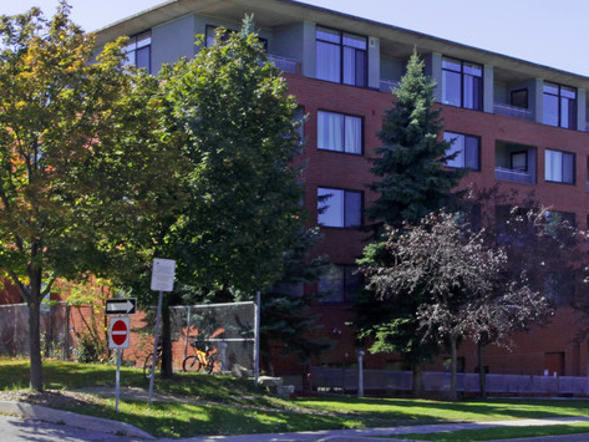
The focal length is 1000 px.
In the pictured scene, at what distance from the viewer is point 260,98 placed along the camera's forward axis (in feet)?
83.5

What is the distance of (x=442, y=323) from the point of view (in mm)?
29709

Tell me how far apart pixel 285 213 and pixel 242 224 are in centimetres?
148

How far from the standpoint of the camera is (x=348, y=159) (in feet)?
121

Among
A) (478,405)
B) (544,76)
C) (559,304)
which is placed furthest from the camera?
(544,76)

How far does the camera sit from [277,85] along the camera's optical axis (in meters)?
25.8

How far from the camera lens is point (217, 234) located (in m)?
24.3

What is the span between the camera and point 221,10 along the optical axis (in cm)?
3507

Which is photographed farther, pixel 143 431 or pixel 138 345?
pixel 138 345

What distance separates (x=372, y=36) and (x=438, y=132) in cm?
691

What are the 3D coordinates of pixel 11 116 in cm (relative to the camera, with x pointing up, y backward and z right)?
(200, -1911, -538)

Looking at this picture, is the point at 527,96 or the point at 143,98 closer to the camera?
the point at 143,98

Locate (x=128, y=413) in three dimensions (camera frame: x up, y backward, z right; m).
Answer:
(-3.75, -19.67, -3.22)

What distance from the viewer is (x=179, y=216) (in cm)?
2428

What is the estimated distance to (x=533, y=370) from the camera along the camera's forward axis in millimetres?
41884

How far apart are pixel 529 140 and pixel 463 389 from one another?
1237cm

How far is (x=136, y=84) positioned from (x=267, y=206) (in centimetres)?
458

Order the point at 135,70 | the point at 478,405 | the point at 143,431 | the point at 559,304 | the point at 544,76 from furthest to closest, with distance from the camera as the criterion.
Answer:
the point at 544,76
the point at 559,304
the point at 478,405
the point at 135,70
the point at 143,431

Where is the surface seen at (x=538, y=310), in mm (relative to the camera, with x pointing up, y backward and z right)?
(-2530, -28245, 6902)

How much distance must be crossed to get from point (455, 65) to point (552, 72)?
576 cm

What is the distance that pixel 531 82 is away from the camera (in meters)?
45.1

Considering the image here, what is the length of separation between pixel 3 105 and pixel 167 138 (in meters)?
3.47
